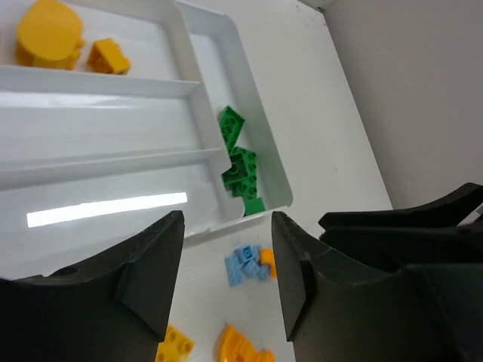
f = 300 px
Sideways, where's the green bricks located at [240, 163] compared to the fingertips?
0.3 cm to the right

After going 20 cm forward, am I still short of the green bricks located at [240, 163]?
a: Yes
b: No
b

